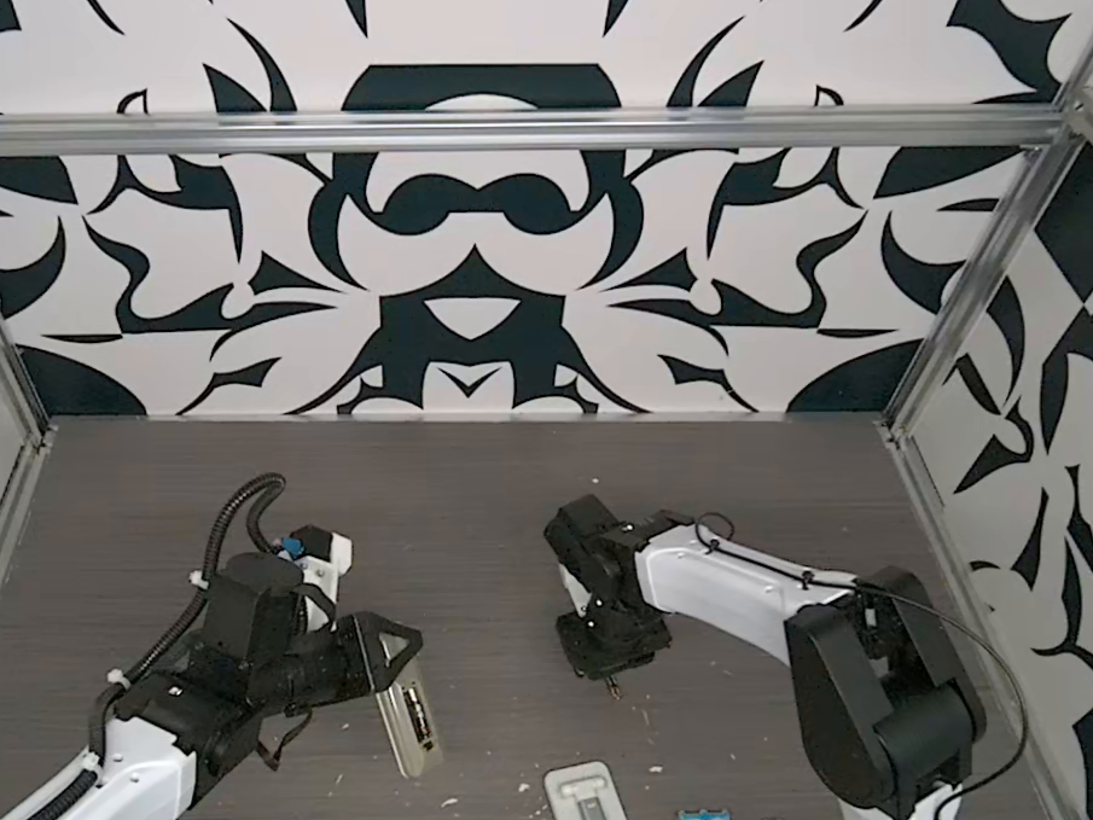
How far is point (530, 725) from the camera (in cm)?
96.0
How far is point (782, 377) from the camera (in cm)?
122.8
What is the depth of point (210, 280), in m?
1.11
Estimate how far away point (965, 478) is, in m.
1.15
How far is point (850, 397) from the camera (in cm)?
125.4
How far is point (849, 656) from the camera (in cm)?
54.9
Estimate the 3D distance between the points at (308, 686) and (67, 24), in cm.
68.1
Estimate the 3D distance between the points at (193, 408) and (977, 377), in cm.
100.5
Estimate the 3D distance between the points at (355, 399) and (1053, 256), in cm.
83.2
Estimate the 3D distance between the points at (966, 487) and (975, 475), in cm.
2.3
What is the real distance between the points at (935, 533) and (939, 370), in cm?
21.0
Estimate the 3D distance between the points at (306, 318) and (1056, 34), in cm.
84.1
